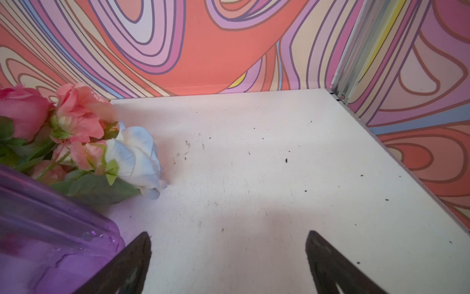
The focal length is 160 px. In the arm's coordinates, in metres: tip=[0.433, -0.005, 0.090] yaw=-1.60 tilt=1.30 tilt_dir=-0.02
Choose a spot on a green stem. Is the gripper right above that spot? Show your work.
Green stem: pixel (54, 163)
Spot straight below the gripper: (226, 276)
Offset right in the picture ~ -0.193 m
Offset up in the picture ~ 0.090 m
Picture right, in the arm's axes = (cos(yaw), sin(yaw)) = (cos(-1.60), sin(-1.60)) = (-0.029, -1.000)
Picture up, in the arm's axes = (-sin(yaw), cos(yaw)) = (1.000, -0.029)
Move = offset right * picture right + offset up * picture up = -0.193 * (-0.029, -1.000) + 0.090 * (1.000, -0.029) = (0.096, 0.190) m
Goal = tip + move = (0.433, -0.005) + (0.096, 0.190) = (0.529, 0.185) m
Distance to move = sqrt(0.096**2 + 0.190**2) = 0.213 m
Lined up (within 0.02 m)? 0.213 >= 0.02, so no
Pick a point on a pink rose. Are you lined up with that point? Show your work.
Pink rose: pixel (84, 109)
Spot straight below the gripper: (226, 276)
Offset right in the picture ~ -0.165 m
Offset up in the picture ~ 0.136 m
Picture right, in the arm's axes = (cos(yaw), sin(yaw)) = (cos(-1.60), sin(-1.60)) = (-0.029, -1.000)
Picture up, in the arm's axes = (-sin(yaw), cos(yaw)) = (1.000, -0.029)
Move = offset right * picture right + offset up * picture up = -0.165 * (-0.029, -1.000) + 0.136 * (1.000, -0.029) = (0.141, 0.161) m
Goal = tip + move = (0.433, -0.005) + (0.141, 0.161) = (0.574, 0.156) m
Distance to move = sqrt(0.141**2 + 0.161**2) = 0.214 m
Lined up (within 0.02 m)? 0.214 >= 0.02, so no
